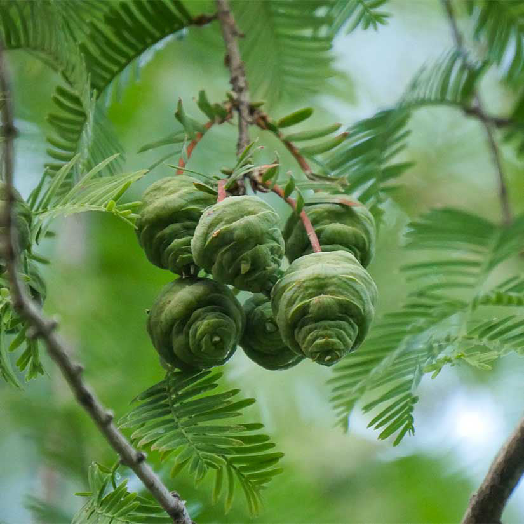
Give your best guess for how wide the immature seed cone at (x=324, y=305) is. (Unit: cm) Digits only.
1.8
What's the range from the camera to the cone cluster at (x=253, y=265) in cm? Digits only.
20.2
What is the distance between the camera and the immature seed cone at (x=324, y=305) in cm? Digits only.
19.6
